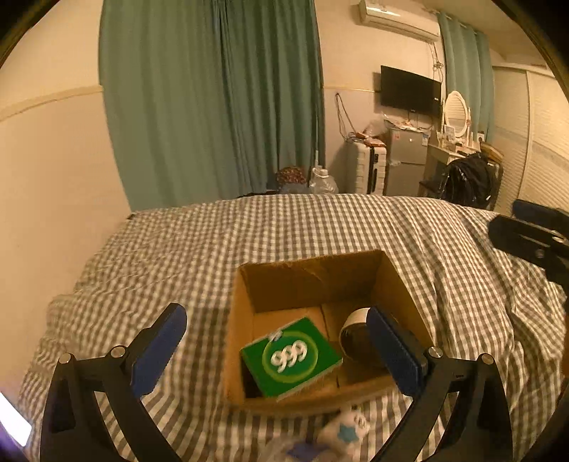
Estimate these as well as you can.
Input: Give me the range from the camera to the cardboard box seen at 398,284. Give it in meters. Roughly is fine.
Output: That's 0.26 m.
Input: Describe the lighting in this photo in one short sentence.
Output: The room is evenly and fairly brightly lit.
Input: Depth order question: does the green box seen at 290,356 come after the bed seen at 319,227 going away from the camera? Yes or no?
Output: No.
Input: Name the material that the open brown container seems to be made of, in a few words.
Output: Brown cardboard
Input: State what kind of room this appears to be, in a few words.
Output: A bedroom
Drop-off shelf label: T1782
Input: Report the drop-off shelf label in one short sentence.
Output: The drop-off shelf label is T1782.
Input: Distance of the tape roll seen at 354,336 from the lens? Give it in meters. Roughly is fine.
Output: 0.27 m.
